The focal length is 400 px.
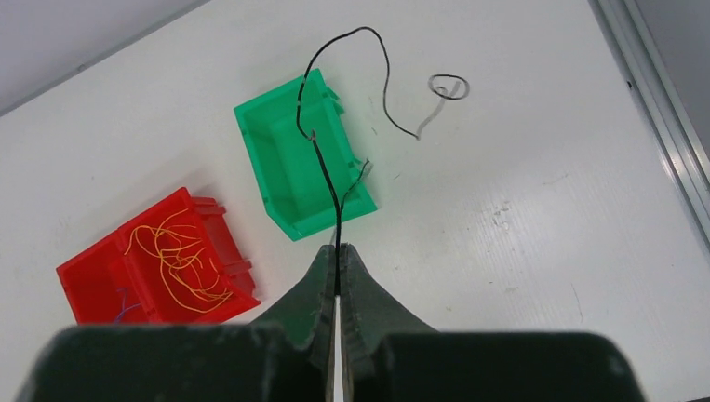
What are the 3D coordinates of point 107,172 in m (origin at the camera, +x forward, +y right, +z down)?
(0.631, -0.404, -0.047)

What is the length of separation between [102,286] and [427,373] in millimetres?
698

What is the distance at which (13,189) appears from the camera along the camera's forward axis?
2.214ft

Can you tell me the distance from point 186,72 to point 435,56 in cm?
37.3

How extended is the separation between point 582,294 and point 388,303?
0.475 m

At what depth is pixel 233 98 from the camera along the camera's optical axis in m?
0.584

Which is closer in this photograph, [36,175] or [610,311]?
[610,311]

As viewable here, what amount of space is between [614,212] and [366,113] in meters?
0.323

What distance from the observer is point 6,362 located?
66.3 centimetres

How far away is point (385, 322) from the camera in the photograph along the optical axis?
7.7cm

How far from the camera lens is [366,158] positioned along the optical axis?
536 millimetres

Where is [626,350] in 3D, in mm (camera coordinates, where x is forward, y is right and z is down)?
(466, 311, 171)

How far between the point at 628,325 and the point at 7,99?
0.995m

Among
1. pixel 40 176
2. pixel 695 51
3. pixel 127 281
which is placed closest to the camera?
pixel 695 51

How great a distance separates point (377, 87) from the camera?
21.12 inches

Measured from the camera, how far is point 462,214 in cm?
50.8

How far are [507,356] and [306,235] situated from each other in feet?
1.622

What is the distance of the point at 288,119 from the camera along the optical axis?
557 millimetres

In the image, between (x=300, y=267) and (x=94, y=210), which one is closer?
(x=300, y=267)

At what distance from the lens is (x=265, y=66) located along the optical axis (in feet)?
1.885

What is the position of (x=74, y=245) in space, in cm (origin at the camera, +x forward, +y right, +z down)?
(64.0, -46.6, 7.3)

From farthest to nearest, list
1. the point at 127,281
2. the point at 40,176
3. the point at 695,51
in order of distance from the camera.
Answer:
the point at 40,176, the point at 127,281, the point at 695,51

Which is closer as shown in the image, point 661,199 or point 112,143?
point 661,199
